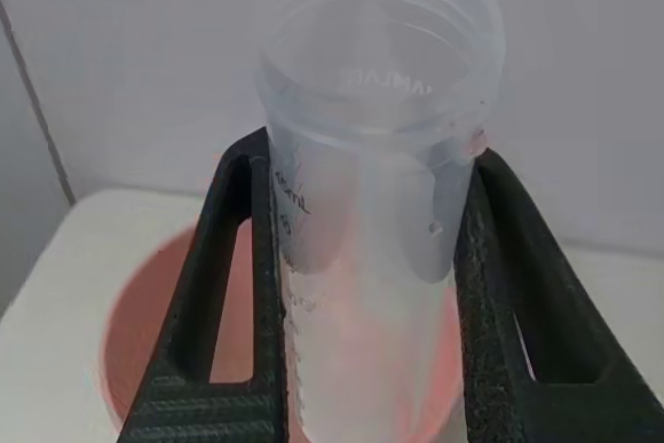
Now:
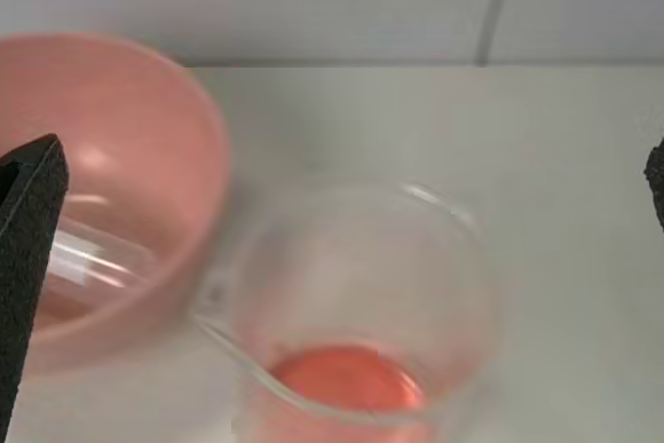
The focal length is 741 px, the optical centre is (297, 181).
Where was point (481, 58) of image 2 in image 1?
out of view
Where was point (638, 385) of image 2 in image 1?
out of view
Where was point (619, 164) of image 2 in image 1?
out of view
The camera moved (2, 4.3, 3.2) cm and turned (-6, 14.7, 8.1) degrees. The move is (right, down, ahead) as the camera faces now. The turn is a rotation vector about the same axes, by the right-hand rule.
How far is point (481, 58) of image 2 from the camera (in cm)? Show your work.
Same point in image 1: out of view, so can't triangulate
Depth ≈ 42.3 cm
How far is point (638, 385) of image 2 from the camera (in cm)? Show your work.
Same point in image 1: out of view, so can't triangulate
Depth ≈ 30.6 cm
